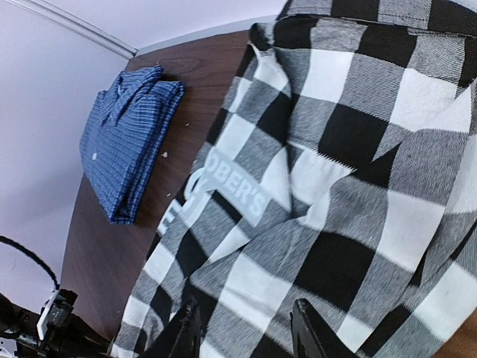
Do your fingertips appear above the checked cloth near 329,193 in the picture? no
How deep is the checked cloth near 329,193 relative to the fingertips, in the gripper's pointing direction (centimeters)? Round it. 7
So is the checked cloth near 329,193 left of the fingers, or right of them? right
